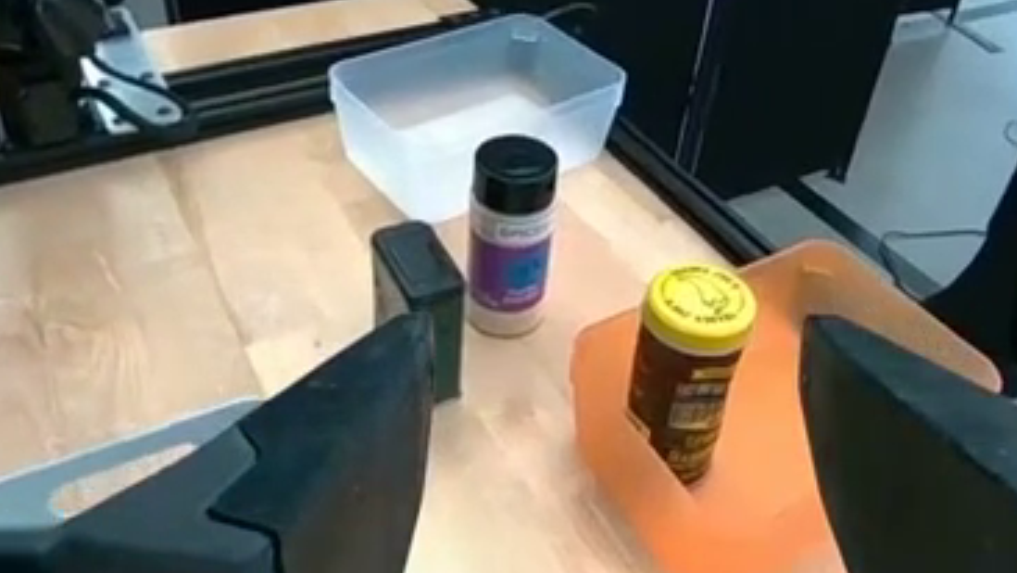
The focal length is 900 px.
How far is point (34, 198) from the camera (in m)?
0.58
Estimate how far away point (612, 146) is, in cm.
67.9
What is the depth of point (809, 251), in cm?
50.4
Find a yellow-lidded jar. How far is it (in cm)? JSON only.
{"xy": [701, 307], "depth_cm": 39.3}
